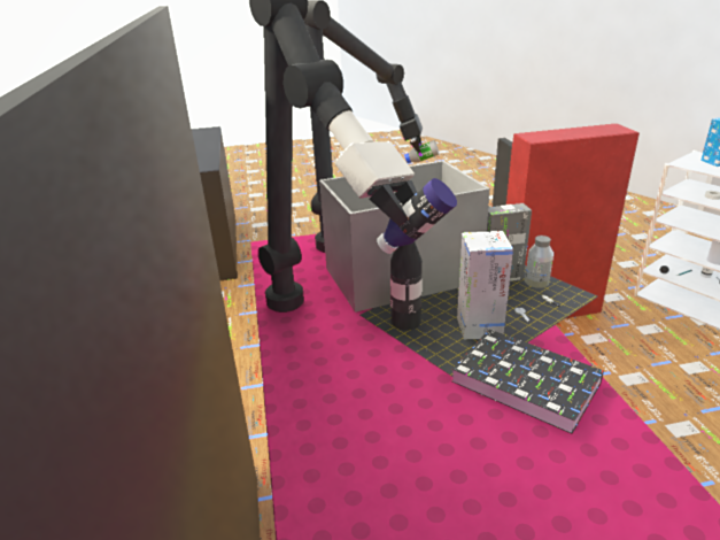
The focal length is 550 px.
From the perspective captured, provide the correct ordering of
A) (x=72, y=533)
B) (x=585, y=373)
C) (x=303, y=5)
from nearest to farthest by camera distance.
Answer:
1. (x=72, y=533)
2. (x=303, y=5)
3. (x=585, y=373)

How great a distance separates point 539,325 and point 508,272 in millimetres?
168

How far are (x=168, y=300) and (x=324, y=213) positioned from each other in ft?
1.807

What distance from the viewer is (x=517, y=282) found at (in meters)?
1.214

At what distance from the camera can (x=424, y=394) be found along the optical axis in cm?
91.3

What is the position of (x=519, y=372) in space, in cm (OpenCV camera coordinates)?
(26.4, 17.0, 91.0)

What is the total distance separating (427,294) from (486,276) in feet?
0.744

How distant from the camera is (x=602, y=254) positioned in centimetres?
247.6

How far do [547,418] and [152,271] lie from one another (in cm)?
61.1

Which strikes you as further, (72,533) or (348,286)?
(348,286)

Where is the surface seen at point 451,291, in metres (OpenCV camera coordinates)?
(0.199, 0.046, 1.191)

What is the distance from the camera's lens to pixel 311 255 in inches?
53.59

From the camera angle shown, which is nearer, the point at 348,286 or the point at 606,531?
the point at 606,531

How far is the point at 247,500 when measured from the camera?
142.3 cm

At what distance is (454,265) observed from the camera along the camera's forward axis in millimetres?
1170

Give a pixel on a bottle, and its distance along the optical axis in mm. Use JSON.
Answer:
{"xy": [539, 263], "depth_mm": 1162}

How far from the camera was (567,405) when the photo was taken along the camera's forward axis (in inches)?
33.12

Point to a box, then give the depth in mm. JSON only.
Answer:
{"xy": [484, 283], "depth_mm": 979}

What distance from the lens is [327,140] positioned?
124.7 cm
